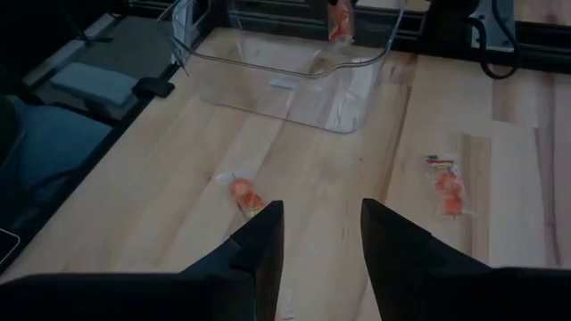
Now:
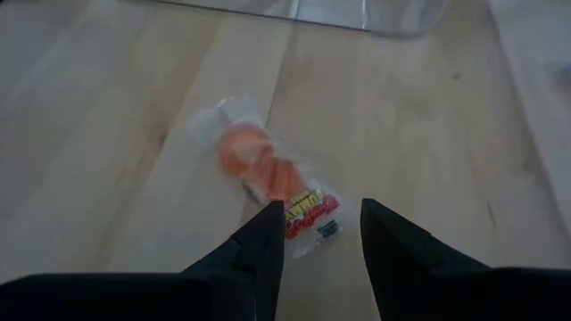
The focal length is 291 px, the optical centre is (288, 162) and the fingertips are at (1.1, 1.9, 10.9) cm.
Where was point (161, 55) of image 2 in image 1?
[214, 136]
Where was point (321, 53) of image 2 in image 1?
[292, 141]
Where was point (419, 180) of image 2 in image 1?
[314, 214]
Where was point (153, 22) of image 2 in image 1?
[213, 116]
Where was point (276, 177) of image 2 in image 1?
[250, 204]
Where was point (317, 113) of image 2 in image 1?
[279, 175]
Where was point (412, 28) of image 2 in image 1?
[347, 129]
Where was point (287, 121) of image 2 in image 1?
[263, 178]
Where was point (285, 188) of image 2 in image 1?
[254, 207]
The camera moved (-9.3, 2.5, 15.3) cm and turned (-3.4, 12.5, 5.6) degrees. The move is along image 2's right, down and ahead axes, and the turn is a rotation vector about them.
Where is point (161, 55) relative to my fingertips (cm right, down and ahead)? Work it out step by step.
Same point in image 1: (214, 136)
Lens distortion: small
With the camera's turn undone = (214, 136) rotated by (3.4, -12.5, -5.6) degrees = (137, 127)
Disparity in y = 127 - 55 = 72 px
Pixels from centre = 127 - 162 = -35 px
Depth = (focal length · move down - pixels from centre · move ahead) / disparity = (291 · 2.5 - (-35) · 15.3) / 72 = (727.5 - (-535.5)) / 72 = 1263 / 72 = 17.5 cm
Right of the camera = (x - centre x) · depth / focal length = (161 - 288) · 17.5 / 291 = -7.6 cm
Down from the camera = (y - centre y) · depth / focal length = (55 - 162) · 17.5 / 291 = -6.4 cm
Offset = (right, down, depth) - fingertips = (-7.6, -6.4, 17.5) - (1.1, 1.9, 10.9) = (-8.7, -8.3, 6.6) cm
Between the fingers? no
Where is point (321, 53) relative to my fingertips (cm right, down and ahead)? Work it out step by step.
Same point in image 1: (292, 141)
Lens distortion: small
With the camera's turn undone = (292, 141) rotated by (3.4, -12.5, -5.6) degrees = (225, 126)
Disparity in x = 225 - 321 = -96 px
Pixels from centre = 225 - 288 = -63 px
Depth = (focal length · move right - pixels from centre · move ahead) / disparity = (291 · (-9.3) - (-63) · 15.3) / (-96) = (-2706.3 - (-963.9)) / (-96) = -1742.4 / (-96) = 18.2 cm
Right of the camera = (x - centre x) · depth / focal length = (321 - 288) · 18.2 / 291 = 2.1 cm
Down from the camera = (y - centre y) · depth / focal length = (53 - 162) · 18.2 / 291 = -6.8 cm
Offset = (right, down, depth) - fingertips = (2.1, -6.8, 18.2) - (1.1, 1.9, 10.9) = (1.0, -8.7, 7.3) cm
Between the fingers? no
